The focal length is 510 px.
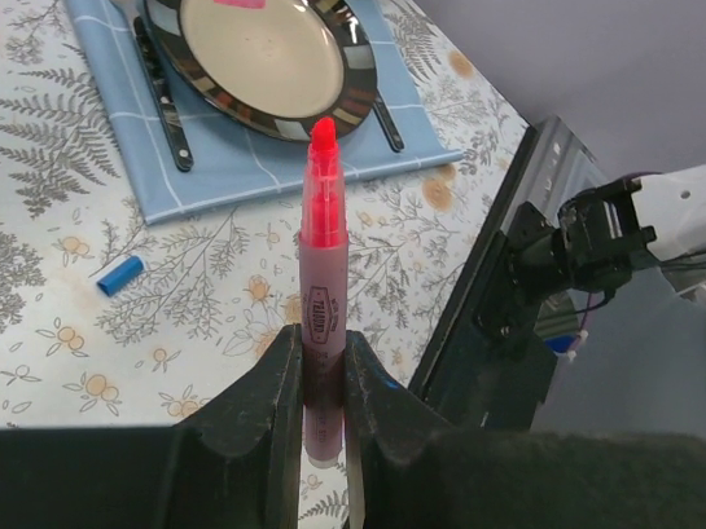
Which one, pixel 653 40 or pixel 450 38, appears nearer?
pixel 653 40

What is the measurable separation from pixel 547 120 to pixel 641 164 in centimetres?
14.7

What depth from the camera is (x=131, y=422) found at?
30.7cm

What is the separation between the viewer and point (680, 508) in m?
0.031

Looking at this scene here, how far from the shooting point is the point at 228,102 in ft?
1.323

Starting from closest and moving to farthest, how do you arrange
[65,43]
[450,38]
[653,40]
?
[65,43] < [653,40] < [450,38]

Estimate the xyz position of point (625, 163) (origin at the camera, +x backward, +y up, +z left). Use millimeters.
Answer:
(-741, 143, -387)

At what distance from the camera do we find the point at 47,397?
0.287 metres

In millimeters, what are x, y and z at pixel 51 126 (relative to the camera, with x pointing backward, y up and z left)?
(-344, 97, 210)

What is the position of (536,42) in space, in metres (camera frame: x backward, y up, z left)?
(-0.674, 0.289, -0.238)

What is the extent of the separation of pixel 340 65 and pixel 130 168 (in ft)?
0.793

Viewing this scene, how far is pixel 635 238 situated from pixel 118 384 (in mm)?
417

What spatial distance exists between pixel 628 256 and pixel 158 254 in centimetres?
38.7

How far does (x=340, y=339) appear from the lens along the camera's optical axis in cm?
12.3

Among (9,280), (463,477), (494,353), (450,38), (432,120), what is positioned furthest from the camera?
(450,38)

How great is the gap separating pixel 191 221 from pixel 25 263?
11.4 centimetres

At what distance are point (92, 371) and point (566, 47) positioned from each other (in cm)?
66.1

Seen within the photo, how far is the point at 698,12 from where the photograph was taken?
584mm

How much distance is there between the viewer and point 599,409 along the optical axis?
1.864 feet

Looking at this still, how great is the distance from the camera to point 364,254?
0.459 metres

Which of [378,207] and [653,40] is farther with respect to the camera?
[653,40]

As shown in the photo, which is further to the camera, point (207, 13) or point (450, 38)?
point (450, 38)

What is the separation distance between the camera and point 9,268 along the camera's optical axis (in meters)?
0.299
